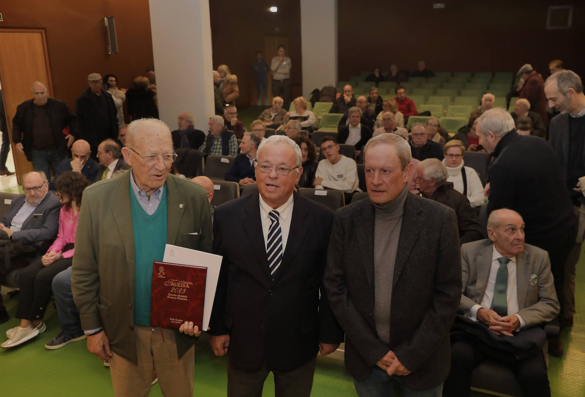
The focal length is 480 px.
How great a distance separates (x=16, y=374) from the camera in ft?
10.3

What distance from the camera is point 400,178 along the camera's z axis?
5.49ft

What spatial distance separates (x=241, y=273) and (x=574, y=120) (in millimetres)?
2488

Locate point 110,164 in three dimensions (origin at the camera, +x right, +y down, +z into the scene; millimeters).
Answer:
(-1840, -344, 4824)

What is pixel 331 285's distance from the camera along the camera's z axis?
5.79ft

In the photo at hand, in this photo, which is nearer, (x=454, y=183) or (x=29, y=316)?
(x=29, y=316)

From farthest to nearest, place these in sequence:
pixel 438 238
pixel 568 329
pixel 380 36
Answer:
pixel 380 36, pixel 568 329, pixel 438 238

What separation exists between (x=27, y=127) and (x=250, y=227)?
568 centimetres

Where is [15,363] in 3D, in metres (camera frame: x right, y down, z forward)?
(-1.91, 1.13, 3.28)

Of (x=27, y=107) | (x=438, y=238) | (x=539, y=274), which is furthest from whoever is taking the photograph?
(x=27, y=107)

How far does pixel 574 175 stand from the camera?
3.16m

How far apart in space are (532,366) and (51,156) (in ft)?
20.5

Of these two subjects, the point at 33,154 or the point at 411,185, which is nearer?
the point at 411,185

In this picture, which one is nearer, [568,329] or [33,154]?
[568,329]

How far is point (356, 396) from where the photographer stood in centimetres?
282

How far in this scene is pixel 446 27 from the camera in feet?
46.2

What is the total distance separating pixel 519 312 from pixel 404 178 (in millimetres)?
1425

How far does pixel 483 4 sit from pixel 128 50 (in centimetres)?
983

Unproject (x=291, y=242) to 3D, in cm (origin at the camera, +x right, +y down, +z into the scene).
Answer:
(-1, 16, 177)

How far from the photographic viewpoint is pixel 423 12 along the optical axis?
1418 cm

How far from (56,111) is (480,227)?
18.2ft

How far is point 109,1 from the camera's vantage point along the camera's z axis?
991cm

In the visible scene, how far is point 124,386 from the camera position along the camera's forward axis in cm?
201
